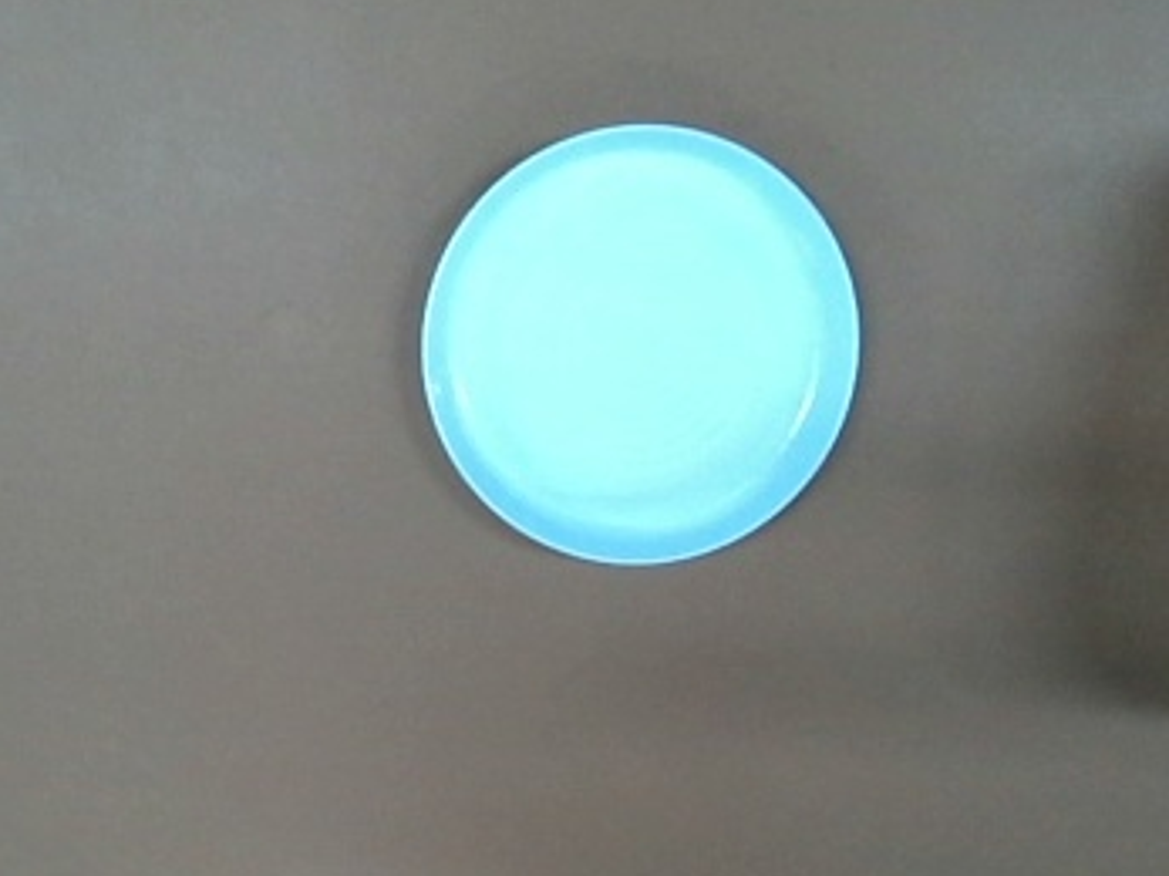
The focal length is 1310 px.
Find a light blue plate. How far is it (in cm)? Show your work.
Location: (645, 301)
Edges: (640, 126), (640, 564)
Size in the image = 564 - 126 = 438 px
Physical size ≈ 18.5 cm
Depth = focal length * physical size / size in the image = 1310 * 18.5 / 438 = 55.3 cm
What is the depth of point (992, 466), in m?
0.577
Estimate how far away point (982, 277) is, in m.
0.559
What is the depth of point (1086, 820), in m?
0.612
